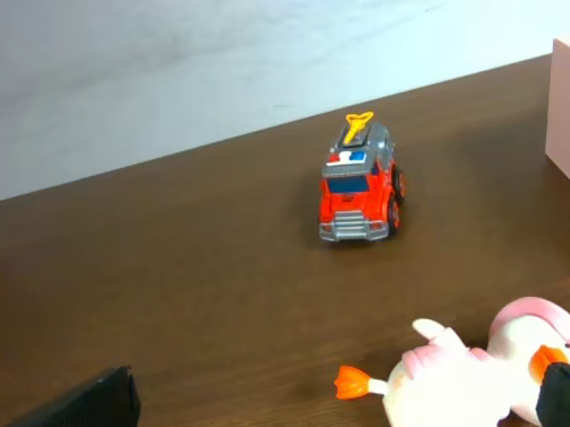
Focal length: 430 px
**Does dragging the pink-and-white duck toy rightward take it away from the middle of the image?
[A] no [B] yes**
B

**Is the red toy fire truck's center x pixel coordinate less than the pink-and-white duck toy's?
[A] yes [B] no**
A

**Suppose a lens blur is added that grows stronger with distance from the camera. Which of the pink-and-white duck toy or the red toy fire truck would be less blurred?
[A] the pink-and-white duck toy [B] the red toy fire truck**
A

